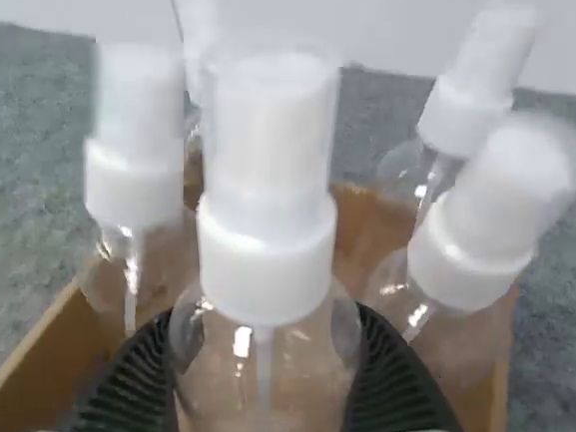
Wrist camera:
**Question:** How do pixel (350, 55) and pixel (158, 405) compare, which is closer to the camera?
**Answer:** Pixel (158, 405)

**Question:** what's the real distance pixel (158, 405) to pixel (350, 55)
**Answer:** Approximately 17in

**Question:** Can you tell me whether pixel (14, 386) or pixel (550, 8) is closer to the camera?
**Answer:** Pixel (14, 386)

